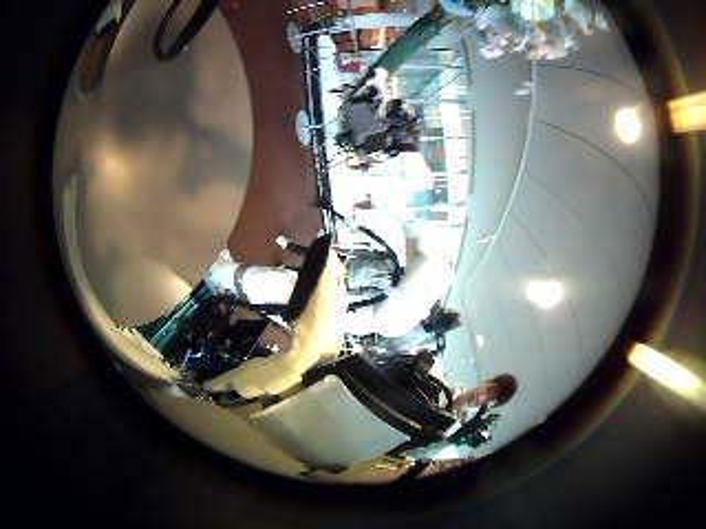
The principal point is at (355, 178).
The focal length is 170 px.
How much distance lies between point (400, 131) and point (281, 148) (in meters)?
2.11

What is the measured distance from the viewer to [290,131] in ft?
7.70

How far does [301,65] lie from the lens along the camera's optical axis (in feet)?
8.80

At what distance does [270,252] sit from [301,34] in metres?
3.67

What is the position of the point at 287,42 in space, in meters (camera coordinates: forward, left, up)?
(2.127, 1.118, 2.254)

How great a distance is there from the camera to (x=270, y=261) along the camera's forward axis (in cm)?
165.0

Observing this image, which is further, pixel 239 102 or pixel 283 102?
pixel 283 102

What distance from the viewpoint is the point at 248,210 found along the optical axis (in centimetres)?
144.3

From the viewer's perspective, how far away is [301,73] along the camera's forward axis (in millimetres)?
2697

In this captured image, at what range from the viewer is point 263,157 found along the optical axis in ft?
5.71

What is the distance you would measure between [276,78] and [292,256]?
2.50 m

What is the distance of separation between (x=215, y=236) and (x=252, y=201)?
1.31 meters

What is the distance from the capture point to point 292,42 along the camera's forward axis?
220.3 centimetres

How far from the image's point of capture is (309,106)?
9.884ft

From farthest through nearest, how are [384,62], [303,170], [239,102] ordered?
[303,170], [239,102], [384,62]

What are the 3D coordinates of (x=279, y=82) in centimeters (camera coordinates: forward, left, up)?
(201.2, 107.7, 136.4)

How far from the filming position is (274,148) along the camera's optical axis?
1954 millimetres

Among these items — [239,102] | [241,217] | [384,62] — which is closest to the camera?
[384,62]

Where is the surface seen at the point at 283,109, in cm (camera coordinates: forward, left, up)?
(215.2, 102.6, 100.1)

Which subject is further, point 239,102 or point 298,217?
point 298,217

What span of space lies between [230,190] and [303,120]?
257.8cm

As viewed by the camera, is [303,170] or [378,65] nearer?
[378,65]

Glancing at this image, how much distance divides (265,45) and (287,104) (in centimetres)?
92.4
